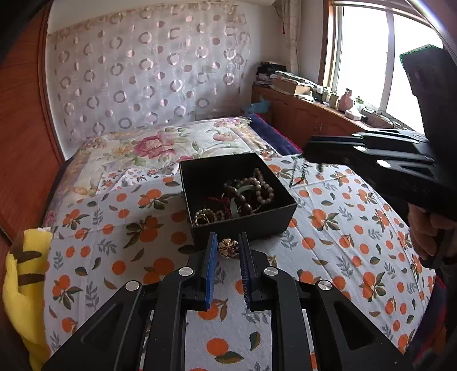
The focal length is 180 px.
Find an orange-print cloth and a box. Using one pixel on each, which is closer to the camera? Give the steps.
Orange-print cloth: at (343, 236), depth ≈ 23.0 cm
Box: at (203, 177), depth ≈ 27.4 cm
Compare the depths: 23.0 < 27.4
Closer: orange-print cloth
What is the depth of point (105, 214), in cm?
24.0
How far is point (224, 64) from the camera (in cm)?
162.5
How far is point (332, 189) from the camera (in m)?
0.317
